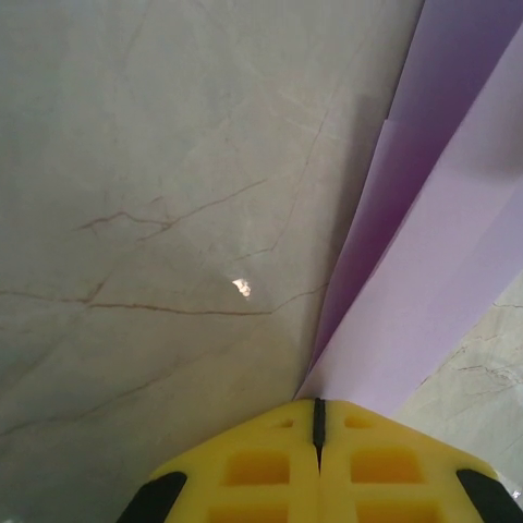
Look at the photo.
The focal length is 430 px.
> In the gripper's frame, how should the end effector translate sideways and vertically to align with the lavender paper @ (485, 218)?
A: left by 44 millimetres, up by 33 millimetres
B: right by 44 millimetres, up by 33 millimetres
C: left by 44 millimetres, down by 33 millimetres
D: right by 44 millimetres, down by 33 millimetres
B
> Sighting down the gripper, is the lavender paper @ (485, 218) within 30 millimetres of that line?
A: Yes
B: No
B
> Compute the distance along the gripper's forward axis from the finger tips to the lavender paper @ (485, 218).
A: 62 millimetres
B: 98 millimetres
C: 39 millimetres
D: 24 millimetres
C
